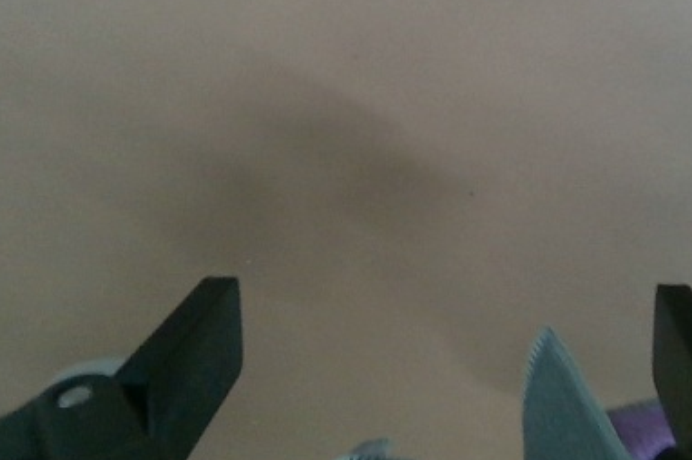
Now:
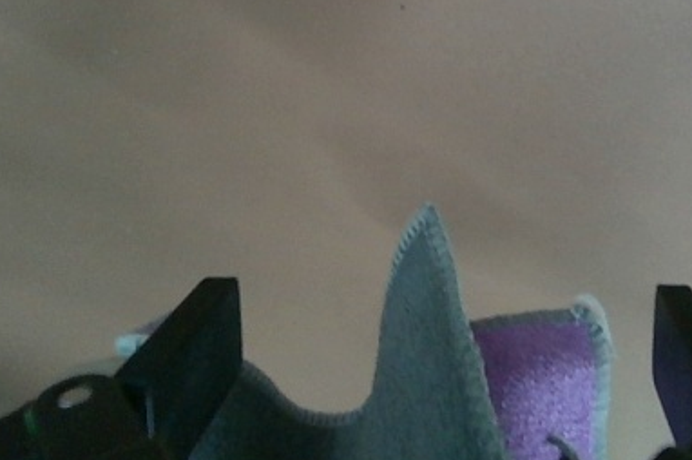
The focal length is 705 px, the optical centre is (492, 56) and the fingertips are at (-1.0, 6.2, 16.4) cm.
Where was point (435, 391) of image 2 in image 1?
[580, 453]
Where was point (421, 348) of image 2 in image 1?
[561, 427]
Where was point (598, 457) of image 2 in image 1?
out of view
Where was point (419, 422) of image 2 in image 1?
out of view
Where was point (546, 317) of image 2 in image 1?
[645, 405]
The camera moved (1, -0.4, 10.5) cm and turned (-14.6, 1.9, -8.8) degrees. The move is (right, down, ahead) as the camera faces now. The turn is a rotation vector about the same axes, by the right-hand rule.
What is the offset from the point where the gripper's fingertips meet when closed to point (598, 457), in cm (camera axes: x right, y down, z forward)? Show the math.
Match in image 1: out of view, so can't triangulate
Estimated depth ≈ 19.4 cm
Right of the camera ≈ 2.9 cm
Down from the camera ≈ 11.2 cm
Offset = (right, down, depth) - fingertips = (2.9, 11.2, 19.4) - (-1.0, 6.2, 16.4) = (3.9, 5.0, 3.0) cm
Between the fingers? no
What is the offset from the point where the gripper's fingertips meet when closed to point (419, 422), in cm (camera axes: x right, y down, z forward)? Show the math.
Match in image 1: out of view, so can't triangulate
Estimated depth ≈ 14.8 cm
Right of the camera = (x - centre x) × depth / focal length = (419 - 492) × 14.8 / 705 = -1.5 cm
Down from the camera = (y - centre y) × depth / focal length = (422 - 56) × 14.8 / 705 = 7.7 cm
Offset = (right, down, depth) - fingertips = (-1.5, 7.7, 14.8) - (-1.0, 6.2, 16.4) = (-0.5, 1.5, -1.6) cm
Between the fingers? maybe
